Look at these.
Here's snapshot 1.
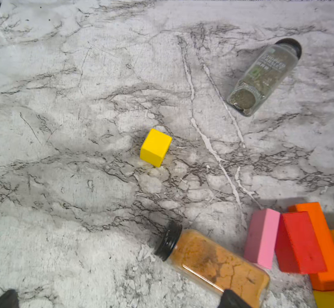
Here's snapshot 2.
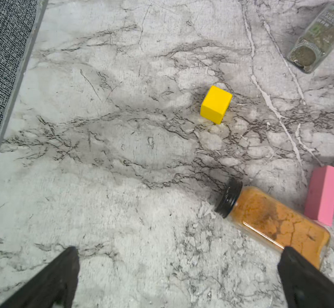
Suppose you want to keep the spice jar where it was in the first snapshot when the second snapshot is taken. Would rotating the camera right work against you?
no
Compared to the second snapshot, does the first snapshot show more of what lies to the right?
yes
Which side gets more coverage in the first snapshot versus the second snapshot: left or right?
right
